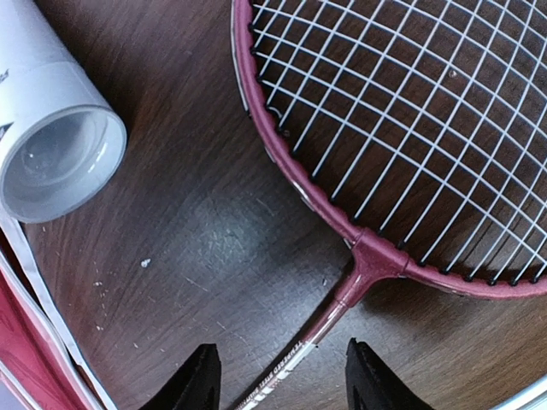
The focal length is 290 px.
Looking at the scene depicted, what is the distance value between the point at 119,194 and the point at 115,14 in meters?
0.098

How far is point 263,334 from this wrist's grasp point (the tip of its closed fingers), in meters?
0.035

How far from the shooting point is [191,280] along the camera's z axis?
13.2 cm

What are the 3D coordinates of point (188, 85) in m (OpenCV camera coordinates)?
(-0.037, -0.049, 0.110)

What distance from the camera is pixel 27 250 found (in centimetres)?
20.3

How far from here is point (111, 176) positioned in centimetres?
13.6

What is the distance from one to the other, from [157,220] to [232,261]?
43mm

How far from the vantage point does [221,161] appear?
0.368ft

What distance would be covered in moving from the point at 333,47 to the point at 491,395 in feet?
0.562

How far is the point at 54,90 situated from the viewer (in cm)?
8.3

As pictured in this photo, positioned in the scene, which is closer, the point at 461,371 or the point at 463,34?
the point at 463,34

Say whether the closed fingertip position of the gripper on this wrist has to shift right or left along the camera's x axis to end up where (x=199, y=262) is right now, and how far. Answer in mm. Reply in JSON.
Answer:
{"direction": "left", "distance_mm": 37}

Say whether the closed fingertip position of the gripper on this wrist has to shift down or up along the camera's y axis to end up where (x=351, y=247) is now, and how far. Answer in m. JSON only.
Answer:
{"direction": "up", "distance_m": 0.040}

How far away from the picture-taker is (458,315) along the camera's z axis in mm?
93

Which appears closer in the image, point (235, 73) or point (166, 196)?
point (235, 73)

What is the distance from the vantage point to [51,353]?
0.249 meters

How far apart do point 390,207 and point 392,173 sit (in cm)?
1.1

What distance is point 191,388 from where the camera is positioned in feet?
0.218

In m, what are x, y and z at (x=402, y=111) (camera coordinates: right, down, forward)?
(0.041, -0.030, 0.085)

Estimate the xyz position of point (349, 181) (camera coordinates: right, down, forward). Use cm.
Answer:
(2.4, -0.7, 9.7)

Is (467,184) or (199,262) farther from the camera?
(199,262)

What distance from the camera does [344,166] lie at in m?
0.096

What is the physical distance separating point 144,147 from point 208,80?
1.79 inches

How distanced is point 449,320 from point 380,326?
2.9 centimetres

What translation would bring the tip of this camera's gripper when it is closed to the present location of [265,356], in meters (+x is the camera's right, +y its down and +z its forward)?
(-0.008, 0.021, 0.037)
